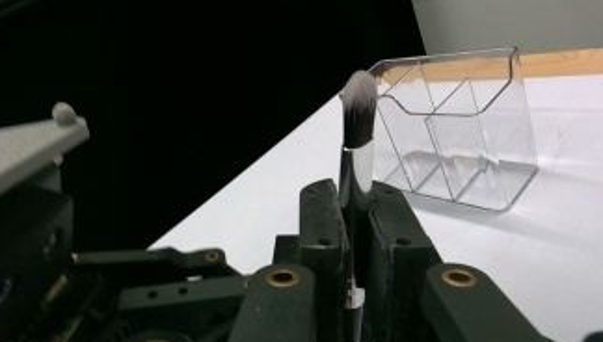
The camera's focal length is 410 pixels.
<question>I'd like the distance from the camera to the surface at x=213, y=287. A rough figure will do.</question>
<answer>about 5 in</answer>
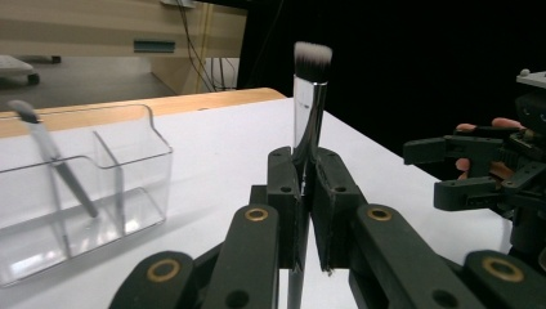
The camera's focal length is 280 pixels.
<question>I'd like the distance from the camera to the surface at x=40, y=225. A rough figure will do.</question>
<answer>about 7 in</answer>
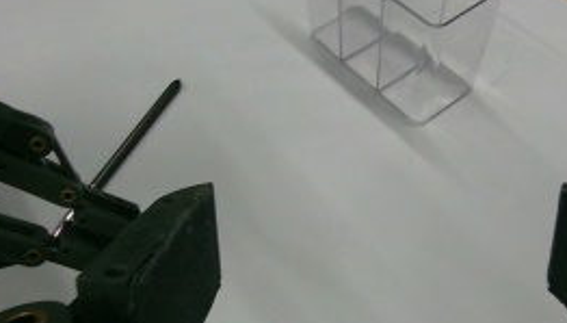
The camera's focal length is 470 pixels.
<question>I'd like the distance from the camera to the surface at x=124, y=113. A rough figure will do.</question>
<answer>about 14 in</answer>
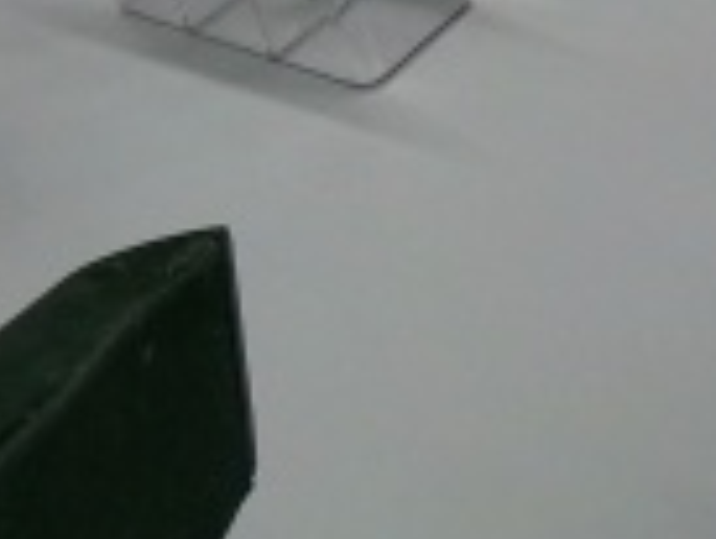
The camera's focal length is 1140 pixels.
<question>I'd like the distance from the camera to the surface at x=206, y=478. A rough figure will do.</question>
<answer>about 4 in</answer>
